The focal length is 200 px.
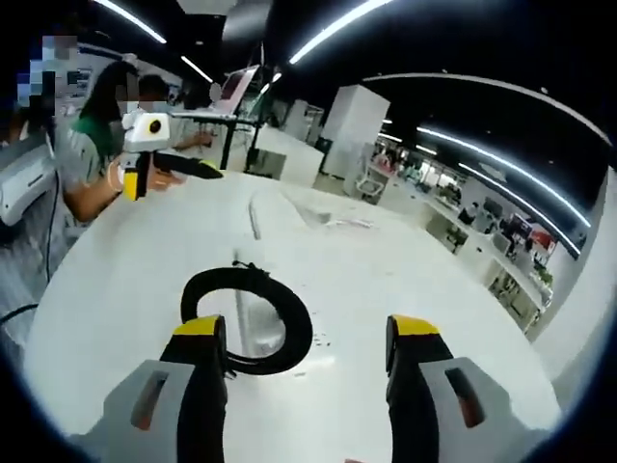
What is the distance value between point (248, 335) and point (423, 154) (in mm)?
5376

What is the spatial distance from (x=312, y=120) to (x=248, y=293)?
18.081 feet

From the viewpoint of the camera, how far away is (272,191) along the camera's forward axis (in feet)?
2.015

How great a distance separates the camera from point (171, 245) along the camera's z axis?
0.273 meters

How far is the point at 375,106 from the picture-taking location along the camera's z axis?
12.994 feet

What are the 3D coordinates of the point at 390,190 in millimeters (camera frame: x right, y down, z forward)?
(1249, -604, 2816)

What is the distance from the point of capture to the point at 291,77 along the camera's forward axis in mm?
4242

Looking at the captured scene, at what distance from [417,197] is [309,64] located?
4174mm

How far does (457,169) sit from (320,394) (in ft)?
17.052

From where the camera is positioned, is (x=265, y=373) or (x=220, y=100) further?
(x=220, y=100)

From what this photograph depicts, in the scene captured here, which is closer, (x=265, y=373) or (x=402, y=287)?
(x=265, y=373)

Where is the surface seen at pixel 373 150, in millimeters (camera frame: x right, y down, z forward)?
(1213, -1460, 3378)

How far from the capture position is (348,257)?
0.425 m

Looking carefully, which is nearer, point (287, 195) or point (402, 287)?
point (402, 287)

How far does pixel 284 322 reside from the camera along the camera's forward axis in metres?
0.122

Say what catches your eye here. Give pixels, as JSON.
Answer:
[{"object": "coiled cable", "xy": [253, 323]}]

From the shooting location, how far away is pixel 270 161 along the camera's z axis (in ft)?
6.788

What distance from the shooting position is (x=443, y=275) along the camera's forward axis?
1.688ft
